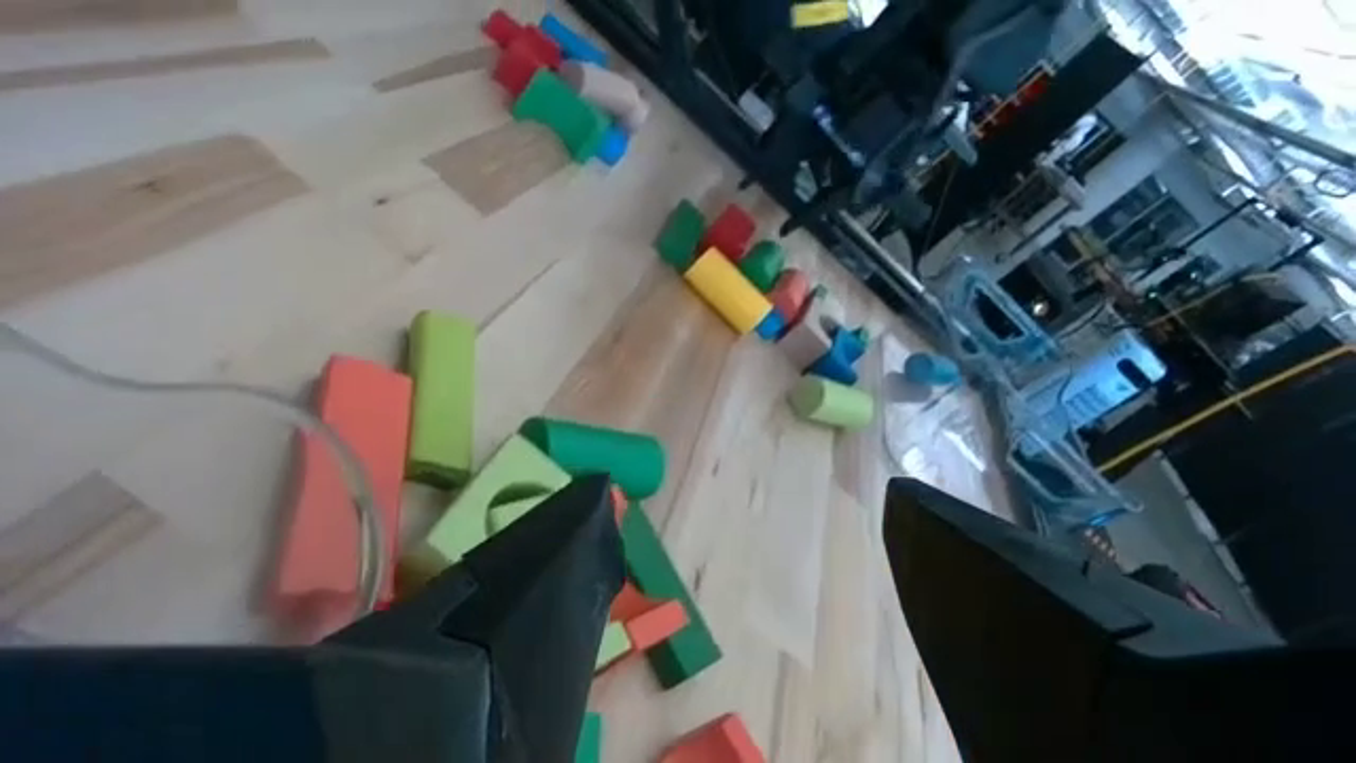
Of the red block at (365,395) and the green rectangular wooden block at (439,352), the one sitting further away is the green rectangular wooden block.
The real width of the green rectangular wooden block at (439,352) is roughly 0.022 m.
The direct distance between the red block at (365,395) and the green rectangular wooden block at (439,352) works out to 0.042 m.
